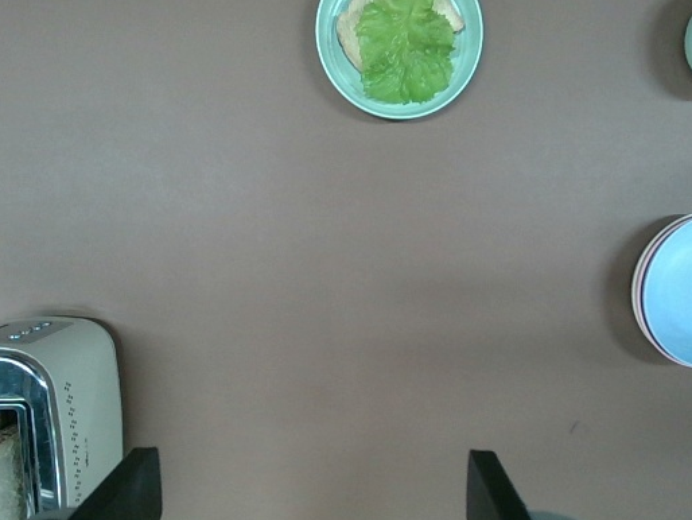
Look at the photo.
How much distance separates the camera from the pink plate @ (638, 294)?
A: 129.2 cm B: 65.1 cm
Answer: B
Report the depth value at the spot at (567, 422).
A: 69.8 cm B: 128.6 cm C: 37.8 cm D: 237.0 cm
Answer: A
How far do you reckon the pink plate @ (638, 294) is from the spot at (691, 357)?
A: 5.6 cm B: 51.3 cm C: 24.5 cm D: 11.7 cm
Answer: D
need distance the spot at (304, 505) to the spot at (567, 422)
A: 115.0 cm B: 54.3 cm C: 79.1 cm D: 37.4 cm
Answer: D
If I'm looking through this camera, how far away is the spot at (691, 357)?
A: 66.6 cm B: 135.7 cm
Answer: A
Compare the spot at (66, 396) with the spot at (225, 179): which one is closer to the camera?
A: the spot at (225, 179) B: the spot at (66, 396)
Answer: B
